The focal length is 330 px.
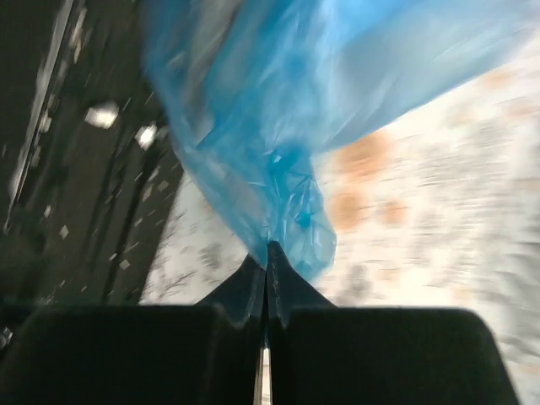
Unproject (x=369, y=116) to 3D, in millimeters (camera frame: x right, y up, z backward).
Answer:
(71, 64, -235)

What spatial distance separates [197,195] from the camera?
0.213 meters

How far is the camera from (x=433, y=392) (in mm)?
29

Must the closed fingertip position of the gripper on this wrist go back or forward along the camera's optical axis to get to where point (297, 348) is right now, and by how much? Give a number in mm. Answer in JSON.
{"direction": "back", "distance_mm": 116}

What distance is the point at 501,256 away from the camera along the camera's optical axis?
283mm

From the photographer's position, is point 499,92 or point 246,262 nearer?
point 246,262

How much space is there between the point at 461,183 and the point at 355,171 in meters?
0.095

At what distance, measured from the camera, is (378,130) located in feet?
0.779

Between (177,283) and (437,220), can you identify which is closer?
(177,283)

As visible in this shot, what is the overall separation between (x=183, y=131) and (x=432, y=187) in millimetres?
189

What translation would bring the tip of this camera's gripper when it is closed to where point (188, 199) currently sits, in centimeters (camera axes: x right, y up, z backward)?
(-5.1, 2.3, -6.4)

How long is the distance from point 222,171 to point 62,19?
12.1 cm

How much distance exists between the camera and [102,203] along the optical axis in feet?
0.664

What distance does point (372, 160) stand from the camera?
240mm

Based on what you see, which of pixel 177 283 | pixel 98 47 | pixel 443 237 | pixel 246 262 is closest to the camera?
pixel 246 262

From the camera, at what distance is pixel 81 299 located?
0.683 feet

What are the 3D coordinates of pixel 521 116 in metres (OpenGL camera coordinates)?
(0.204, 0.073, -0.266)

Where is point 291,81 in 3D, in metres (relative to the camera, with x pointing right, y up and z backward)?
(0.014, 0.082, -0.216)

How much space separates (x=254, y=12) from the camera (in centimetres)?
20.4

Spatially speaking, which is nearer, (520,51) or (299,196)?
(299,196)

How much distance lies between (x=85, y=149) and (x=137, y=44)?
70 mm

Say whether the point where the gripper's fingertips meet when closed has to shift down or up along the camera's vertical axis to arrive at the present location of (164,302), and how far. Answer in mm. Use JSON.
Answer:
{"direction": "down", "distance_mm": 45}

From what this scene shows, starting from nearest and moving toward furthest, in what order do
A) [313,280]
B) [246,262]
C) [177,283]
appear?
[246,262] < [177,283] < [313,280]

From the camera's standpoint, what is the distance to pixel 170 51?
20.1 centimetres

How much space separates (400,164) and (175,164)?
0.528ft

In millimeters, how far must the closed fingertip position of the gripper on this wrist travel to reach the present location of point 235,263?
82

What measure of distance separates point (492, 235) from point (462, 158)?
0.075 metres
